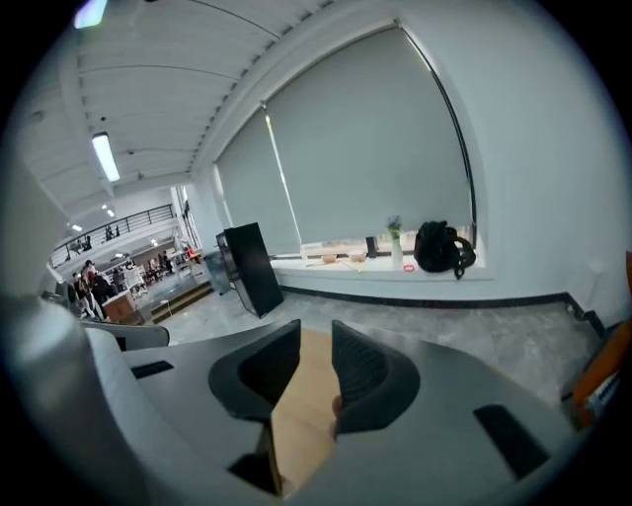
Which of these is closer to the viewer: the spot at <295, 162> or the spot at <319, 126>? Answer: the spot at <319, 126>
Which of these is closer to the viewer: the spot at <204, 240> or the spot at <273, 275>? Answer: the spot at <273, 275>
Which of these is closer to the viewer: the spot at <312, 256> or the spot at <408, 210>? Answer: the spot at <408, 210>
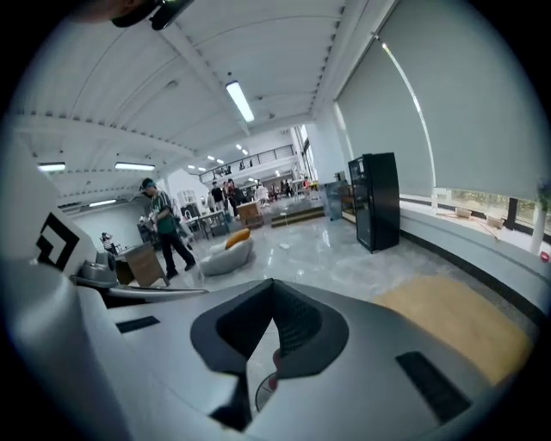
Which of these is closer to the viewer: the spot at <278, 163> or the spot at <216, 124>? Answer: the spot at <216, 124>
Which of these is closer to the viewer: the spot at <240, 98> or the spot at <380, 215>? Answer: the spot at <380, 215>
Which of these is closer to the viewer: the spot at <256, 131> or the spot at <380, 197>? Answer: the spot at <380, 197>
